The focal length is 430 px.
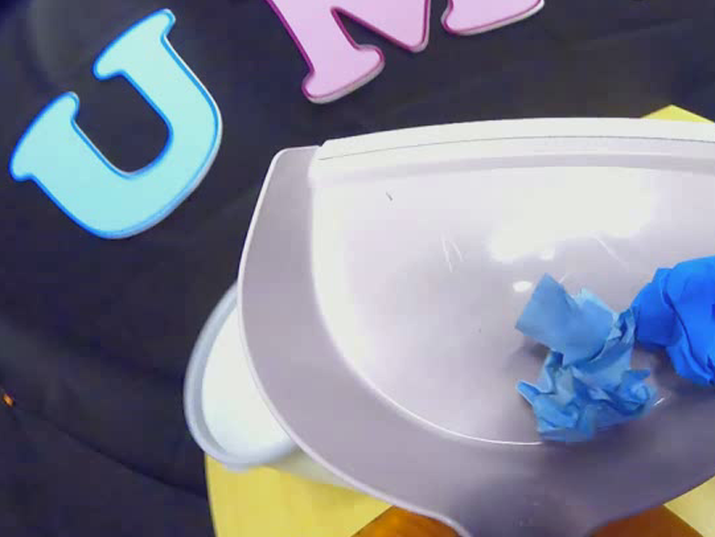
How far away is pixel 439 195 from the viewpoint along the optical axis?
15.1 cm

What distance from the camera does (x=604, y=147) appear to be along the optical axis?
4.96 inches

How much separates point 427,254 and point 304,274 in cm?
4.8

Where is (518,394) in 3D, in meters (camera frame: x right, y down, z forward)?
(0.051, 0.048, 0.124)

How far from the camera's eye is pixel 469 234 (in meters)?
0.146

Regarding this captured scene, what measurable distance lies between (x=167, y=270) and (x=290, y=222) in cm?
61.9

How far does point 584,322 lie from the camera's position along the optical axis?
0.114 metres

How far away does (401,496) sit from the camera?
0.318ft

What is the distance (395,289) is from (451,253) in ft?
0.082

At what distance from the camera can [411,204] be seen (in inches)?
6.10

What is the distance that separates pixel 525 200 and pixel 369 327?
0.252 ft

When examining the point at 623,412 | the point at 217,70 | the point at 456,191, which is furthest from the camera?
the point at 217,70

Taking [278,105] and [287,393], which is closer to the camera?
[287,393]

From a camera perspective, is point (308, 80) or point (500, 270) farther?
point (308, 80)

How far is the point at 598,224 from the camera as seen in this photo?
128 millimetres

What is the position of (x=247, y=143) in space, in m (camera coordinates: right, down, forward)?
(-0.172, -0.199, 0.571)

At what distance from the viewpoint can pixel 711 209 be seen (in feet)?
0.364

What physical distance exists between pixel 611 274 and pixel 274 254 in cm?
12.2

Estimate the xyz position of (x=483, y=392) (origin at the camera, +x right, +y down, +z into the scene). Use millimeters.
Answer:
(40, 47, 130)

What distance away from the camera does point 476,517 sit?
8.8 centimetres

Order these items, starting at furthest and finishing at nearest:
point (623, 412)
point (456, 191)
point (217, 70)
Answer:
point (217, 70)
point (456, 191)
point (623, 412)

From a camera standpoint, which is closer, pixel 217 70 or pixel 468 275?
pixel 468 275

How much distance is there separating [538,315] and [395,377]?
56 mm
